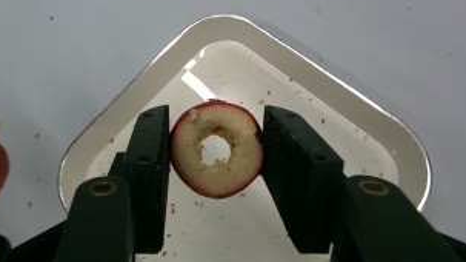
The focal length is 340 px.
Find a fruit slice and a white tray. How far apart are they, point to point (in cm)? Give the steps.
Fruit slice: pixel (217, 117), depth ≈ 8.5 cm
White tray: pixel (229, 255), depth ≈ 16.7 cm
Difference across the image ≈ 7.2 cm
Depth difference = 16.7 − 8.5 = 8.2 cm
Straight-line distance = √(difference across the image² + depth difference²) = √(7.2² + 8.2²) = 10.9 cm
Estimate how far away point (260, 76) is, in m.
0.196
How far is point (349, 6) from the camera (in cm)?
19.7
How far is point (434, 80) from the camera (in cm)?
17.0
